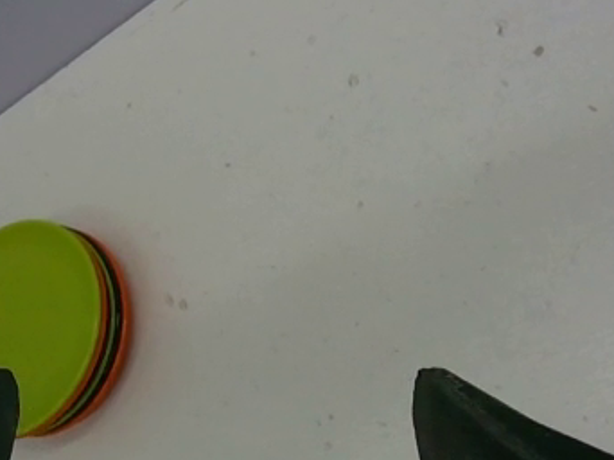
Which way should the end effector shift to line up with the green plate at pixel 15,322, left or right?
The answer is left.
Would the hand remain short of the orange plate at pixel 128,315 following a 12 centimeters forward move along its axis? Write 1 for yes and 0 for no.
1
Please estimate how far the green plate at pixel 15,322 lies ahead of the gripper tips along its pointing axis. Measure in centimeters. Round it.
22 centimeters along the approach axis.
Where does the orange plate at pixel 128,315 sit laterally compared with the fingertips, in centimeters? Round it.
7 centimeters to the left, more or less.
